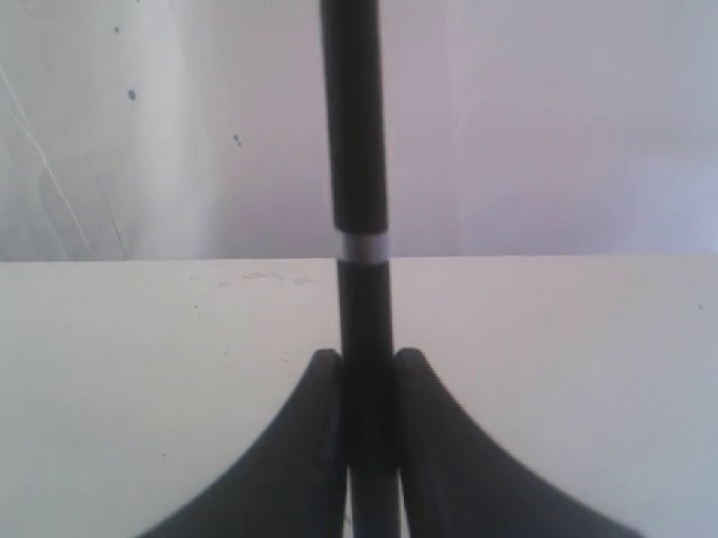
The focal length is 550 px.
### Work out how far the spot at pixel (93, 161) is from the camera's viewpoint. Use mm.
Maybe 628 mm.

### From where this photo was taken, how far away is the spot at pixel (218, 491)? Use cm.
Estimated at 7.1 cm.

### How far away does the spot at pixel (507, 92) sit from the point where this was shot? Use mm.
It's about 511 mm away.

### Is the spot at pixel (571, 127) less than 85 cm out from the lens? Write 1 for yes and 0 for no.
1

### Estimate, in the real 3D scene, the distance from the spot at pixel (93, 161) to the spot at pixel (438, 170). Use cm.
Looks like 38.6 cm.

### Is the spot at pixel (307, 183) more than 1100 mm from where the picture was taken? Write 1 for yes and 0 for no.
0

